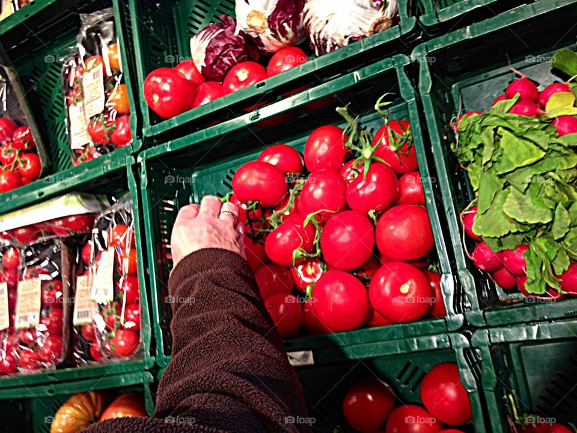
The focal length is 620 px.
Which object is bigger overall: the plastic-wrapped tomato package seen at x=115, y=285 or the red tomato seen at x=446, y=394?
In real life, the plastic-wrapped tomato package.

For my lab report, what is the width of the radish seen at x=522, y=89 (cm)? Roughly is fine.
About 4cm across.

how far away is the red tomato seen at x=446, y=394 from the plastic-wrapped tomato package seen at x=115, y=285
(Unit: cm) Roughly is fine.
Close to 47cm.

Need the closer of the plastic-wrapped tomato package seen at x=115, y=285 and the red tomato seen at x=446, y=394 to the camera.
The red tomato is in front.

